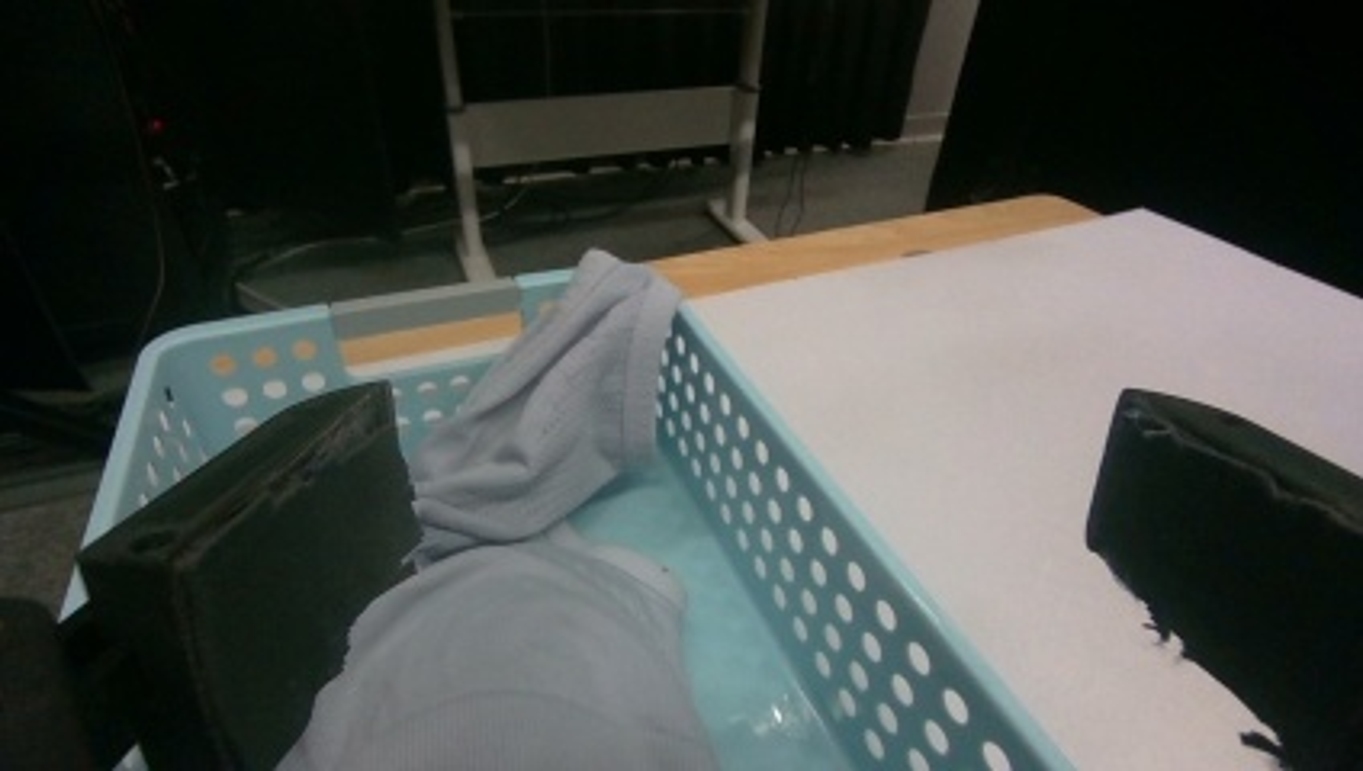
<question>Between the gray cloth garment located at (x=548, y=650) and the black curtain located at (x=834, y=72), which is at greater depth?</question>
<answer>The black curtain</answer>
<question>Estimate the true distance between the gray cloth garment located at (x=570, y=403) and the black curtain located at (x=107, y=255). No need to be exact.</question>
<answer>Approx. 1423 mm</answer>
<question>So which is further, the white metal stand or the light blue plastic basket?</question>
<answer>The white metal stand</answer>
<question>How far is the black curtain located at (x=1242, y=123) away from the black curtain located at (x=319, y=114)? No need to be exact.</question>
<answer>Approx. 1655 mm</answer>
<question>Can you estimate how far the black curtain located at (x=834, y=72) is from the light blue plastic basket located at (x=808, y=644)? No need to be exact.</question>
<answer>Approx. 2436 mm</answer>
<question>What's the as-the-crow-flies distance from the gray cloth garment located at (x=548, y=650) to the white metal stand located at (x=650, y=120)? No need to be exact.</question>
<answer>Approx. 1826 mm</answer>
